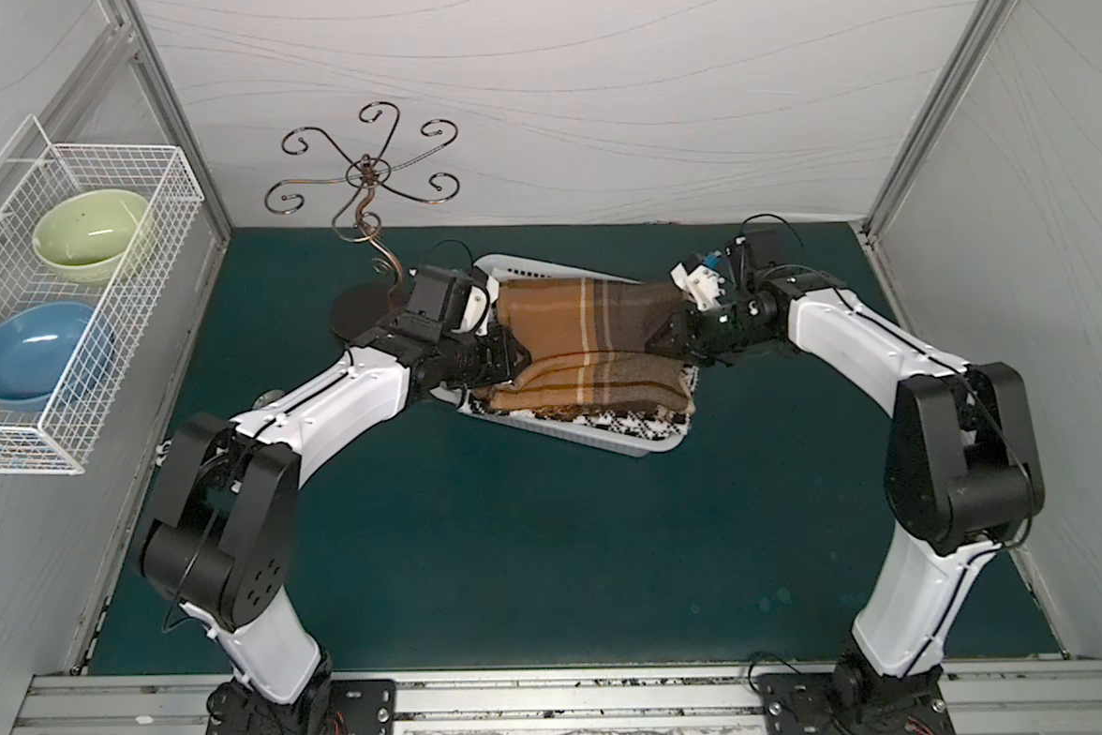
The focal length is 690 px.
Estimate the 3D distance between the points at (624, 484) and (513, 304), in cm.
28.6
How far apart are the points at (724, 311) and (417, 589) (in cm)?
52.7
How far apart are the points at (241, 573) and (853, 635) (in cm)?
57.7
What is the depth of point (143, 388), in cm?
104.9
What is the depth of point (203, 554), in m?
0.468
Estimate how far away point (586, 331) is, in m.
0.925
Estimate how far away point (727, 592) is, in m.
0.833
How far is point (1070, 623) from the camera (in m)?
0.853
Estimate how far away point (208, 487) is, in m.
0.515
